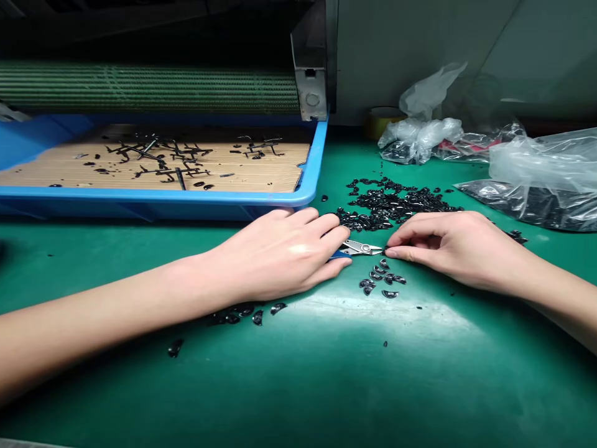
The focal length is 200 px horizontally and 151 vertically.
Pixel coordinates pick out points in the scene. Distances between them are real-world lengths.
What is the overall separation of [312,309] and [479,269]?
6.00 inches

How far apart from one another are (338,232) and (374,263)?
0.222 ft

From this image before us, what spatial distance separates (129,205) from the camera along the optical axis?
0.941 ft

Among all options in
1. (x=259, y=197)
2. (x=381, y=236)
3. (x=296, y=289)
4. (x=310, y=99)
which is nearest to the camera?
(x=296, y=289)

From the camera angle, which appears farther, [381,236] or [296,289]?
[381,236]

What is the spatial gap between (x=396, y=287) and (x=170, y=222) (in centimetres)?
30.1

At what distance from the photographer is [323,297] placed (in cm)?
19.6

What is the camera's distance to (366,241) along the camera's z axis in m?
0.236

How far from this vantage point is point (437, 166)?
333 mm

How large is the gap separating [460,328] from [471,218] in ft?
0.431

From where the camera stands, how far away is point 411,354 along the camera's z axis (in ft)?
0.498

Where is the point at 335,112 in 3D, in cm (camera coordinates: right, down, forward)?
(8.8, -34.8, 45.9)

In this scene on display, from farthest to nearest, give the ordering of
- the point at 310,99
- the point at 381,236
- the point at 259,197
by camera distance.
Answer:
the point at 310,99 > the point at 381,236 > the point at 259,197

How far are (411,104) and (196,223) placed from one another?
0.469 meters

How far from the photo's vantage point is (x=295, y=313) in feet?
0.626

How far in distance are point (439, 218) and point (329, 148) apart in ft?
1.098

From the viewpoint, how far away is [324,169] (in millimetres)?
352

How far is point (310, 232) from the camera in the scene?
0.590 feet

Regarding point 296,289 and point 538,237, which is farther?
point 538,237

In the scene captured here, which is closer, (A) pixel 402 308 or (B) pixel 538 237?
(A) pixel 402 308

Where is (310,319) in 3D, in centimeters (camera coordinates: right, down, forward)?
(1.2, 11.6, 18.4)

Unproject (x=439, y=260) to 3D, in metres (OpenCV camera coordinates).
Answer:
(0.129, 0.045, 0.163)

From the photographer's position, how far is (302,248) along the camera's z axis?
16.8cm
